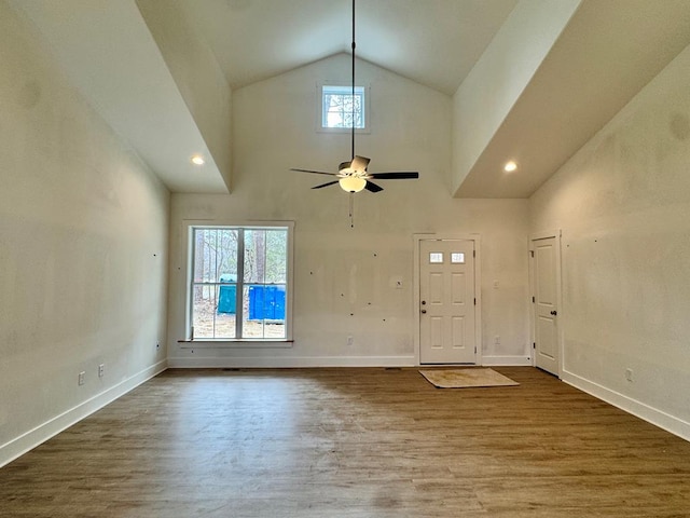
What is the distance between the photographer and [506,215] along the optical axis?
225 inches

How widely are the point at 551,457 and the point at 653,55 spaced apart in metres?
3.68

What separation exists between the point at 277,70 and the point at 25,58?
3.33 meters

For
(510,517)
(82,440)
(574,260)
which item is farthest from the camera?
(574,260)

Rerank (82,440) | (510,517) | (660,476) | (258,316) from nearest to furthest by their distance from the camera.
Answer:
(510,517) < (660,476) < (82,440) < (258,316)

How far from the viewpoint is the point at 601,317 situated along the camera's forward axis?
4172mm

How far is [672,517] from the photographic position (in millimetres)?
2070

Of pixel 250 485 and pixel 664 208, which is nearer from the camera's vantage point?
pixel 250 485

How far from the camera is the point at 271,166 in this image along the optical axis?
18.2 ft

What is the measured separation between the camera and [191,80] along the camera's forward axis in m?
3.86

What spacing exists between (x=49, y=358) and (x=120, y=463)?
3.97 ft

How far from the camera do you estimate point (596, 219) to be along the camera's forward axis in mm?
4242

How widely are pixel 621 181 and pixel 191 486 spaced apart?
4997 mm

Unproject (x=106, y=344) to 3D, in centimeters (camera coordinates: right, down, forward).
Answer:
(-269, 97, 394)

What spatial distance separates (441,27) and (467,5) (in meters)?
0.42

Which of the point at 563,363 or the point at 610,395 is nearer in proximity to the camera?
the point at 610,395

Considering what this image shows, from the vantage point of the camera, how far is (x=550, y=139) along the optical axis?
14.3ft

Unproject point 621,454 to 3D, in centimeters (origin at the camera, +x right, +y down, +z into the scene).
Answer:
(223, 158, 281)

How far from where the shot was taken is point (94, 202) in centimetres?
369

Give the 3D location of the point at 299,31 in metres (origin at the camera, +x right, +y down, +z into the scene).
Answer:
(-0.61, -3.03, 4.66)

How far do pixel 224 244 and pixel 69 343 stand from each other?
103 inches

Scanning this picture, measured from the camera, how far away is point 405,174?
12.1ft

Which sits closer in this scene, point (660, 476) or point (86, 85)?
point (660, 476)
